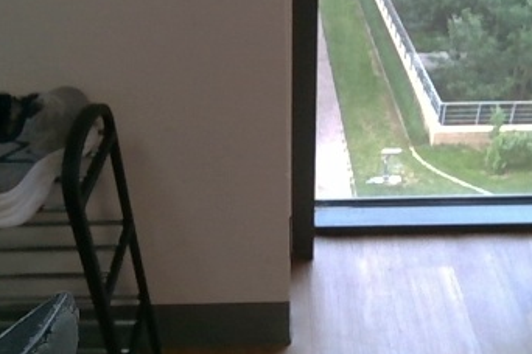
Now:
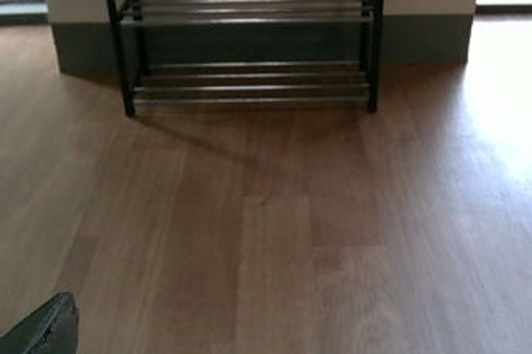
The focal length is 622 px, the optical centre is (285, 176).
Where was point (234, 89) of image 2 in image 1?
hidden
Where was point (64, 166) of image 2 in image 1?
hidden
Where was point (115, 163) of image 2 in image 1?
hidden
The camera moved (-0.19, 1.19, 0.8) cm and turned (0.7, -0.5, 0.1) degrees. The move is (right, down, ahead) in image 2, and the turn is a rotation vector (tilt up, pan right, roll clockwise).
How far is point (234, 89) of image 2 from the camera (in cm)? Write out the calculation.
Match in image 1: hidden, so can't triangulate
Estimated depth ≈ 133.6 cm
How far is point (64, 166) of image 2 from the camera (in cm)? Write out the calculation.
Match in image 1: hidden, so can't triangulate
Estimated depth ≈ 107.9 cm
